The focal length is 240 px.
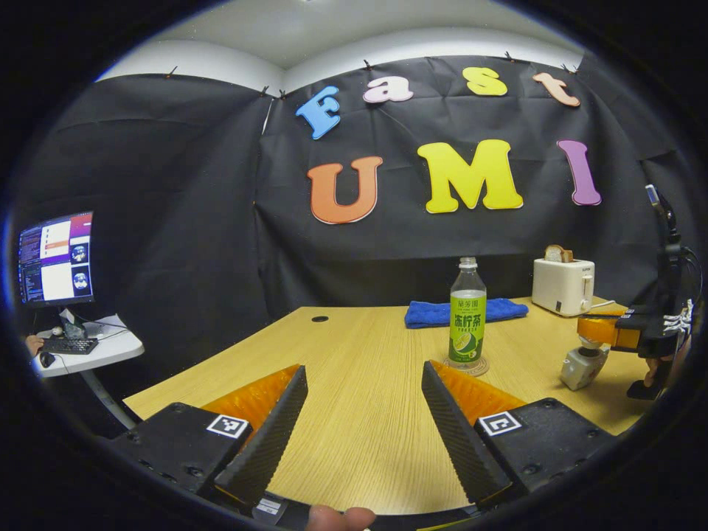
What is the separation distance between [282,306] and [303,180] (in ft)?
1.904

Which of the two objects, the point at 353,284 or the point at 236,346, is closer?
the point at 236,346

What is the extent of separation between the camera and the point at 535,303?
550 mm

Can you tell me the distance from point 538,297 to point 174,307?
3.718ft

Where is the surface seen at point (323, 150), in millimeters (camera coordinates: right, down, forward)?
(-127, -528, 842)

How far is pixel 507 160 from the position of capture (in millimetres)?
595

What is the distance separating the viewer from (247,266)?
2.816ft

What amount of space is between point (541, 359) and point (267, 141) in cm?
128.4

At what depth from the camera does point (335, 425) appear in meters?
0.223

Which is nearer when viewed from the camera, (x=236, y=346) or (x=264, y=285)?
(x=236, y=346)

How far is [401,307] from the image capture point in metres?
0.737

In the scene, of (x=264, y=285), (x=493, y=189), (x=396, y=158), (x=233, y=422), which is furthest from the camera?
(x=264, y=285)

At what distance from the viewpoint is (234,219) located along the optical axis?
82.1 centimetres

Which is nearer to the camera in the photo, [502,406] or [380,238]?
[502,406]

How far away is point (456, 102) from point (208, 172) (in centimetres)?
100.8

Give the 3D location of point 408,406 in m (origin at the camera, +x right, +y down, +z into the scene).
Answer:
(0.069, 0.207, 0.248)

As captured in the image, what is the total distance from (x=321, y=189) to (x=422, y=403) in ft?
2.695

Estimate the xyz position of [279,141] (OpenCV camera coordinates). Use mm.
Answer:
(-340, -635, 896)

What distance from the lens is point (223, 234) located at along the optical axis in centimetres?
77.9

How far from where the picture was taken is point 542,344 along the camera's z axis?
322 millimetres

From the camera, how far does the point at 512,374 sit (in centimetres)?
26.4

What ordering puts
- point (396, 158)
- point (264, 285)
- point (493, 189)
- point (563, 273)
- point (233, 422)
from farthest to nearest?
point (264, 285)
point (396, 158)
point (493, 189)
point (563, 273)
point (233, 422)

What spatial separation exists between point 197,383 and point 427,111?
44.04 inches
